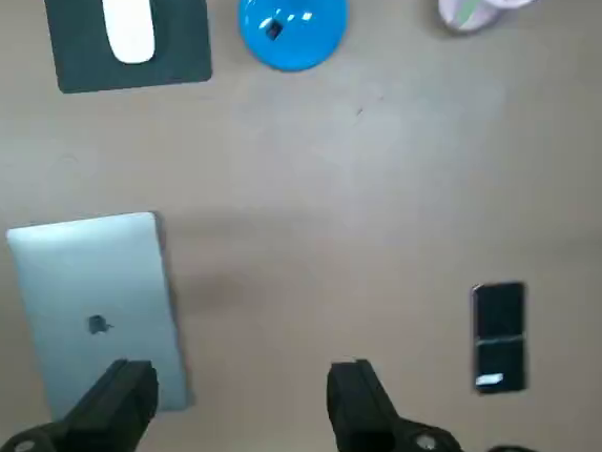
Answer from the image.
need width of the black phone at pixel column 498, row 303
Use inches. 3.0
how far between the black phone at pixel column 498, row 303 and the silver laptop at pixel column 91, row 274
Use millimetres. 585
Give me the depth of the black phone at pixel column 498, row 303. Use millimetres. 582
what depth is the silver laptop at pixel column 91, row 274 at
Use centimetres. 57.9
